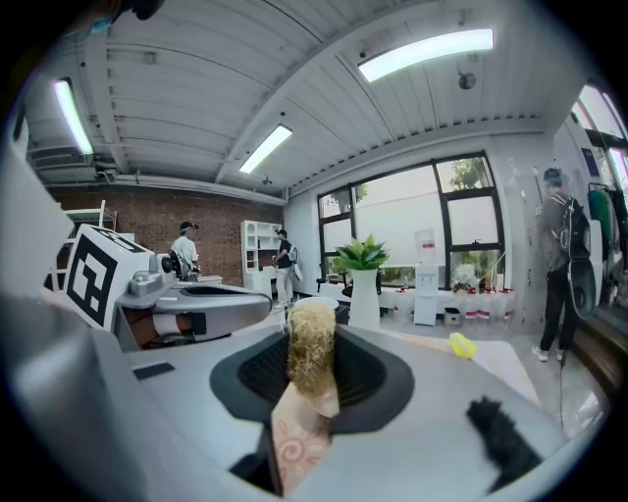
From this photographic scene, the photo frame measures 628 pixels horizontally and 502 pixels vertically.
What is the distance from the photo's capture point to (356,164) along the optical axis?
8.320 ft

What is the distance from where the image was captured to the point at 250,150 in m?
2.115

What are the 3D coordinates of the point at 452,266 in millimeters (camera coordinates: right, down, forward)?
(2168, 216, 1867)

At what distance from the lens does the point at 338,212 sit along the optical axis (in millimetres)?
3366

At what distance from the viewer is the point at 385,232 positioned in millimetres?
2697

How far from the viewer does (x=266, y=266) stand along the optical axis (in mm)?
3593

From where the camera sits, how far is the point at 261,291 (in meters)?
2.999

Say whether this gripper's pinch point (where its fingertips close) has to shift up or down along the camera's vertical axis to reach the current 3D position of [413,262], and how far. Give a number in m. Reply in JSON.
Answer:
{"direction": "down", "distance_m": 0.119}

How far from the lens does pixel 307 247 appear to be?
3705 millimetres

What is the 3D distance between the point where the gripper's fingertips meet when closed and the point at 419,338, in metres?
0.481

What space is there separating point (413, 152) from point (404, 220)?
1198mm

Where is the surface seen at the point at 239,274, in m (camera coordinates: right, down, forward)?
(-1.841, 0.511, 3.273)

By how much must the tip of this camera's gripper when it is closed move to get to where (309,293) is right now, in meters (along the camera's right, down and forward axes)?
(-0.185, 0.997, 3.586)

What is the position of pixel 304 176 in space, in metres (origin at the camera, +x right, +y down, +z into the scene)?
(-0.297, -1.817, 3.304)

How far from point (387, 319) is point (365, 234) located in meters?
1.669

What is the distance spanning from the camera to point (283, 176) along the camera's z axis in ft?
10.542

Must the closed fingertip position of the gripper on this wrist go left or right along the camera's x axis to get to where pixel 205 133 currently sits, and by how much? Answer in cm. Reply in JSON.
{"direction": "left", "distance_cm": 163.0}

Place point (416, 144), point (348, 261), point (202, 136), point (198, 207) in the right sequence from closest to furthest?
1. point (348, 261)
2. point (202, 136)
3. point (416, 144)
4. point (198, 207)

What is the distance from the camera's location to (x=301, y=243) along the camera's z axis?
12.533ft

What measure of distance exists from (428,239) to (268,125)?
2742mm

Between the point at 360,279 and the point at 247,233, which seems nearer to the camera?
the point at 360,279

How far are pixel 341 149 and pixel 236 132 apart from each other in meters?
1.775

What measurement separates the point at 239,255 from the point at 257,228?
0.765 meters

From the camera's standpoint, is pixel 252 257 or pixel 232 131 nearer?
pixel 232 131

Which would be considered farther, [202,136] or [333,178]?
[333,178]

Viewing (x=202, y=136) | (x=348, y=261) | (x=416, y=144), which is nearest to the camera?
(x=348, y=261)

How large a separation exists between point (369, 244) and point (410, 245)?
8.136 feet
